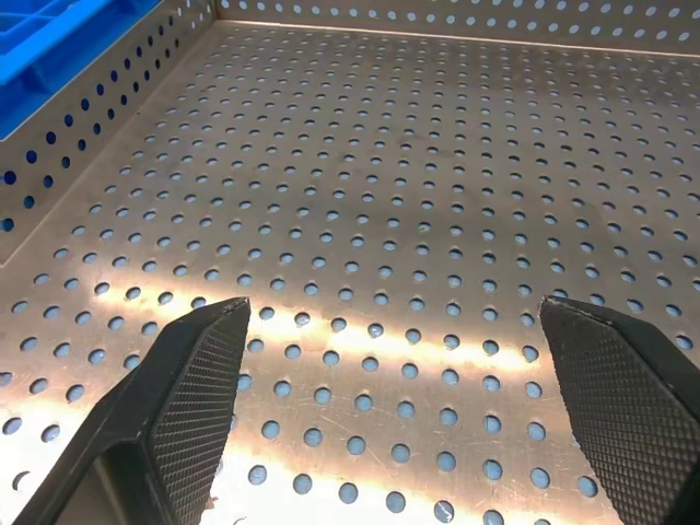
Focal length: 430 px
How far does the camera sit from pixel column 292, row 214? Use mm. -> 227 millimetres
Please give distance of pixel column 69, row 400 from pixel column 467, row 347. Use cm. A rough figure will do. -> 16 centimetres
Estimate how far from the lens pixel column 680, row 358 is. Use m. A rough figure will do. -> 0.07 metres
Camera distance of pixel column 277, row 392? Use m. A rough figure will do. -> 0.17 metres
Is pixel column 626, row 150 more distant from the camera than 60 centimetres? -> No
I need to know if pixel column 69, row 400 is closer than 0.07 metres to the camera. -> No
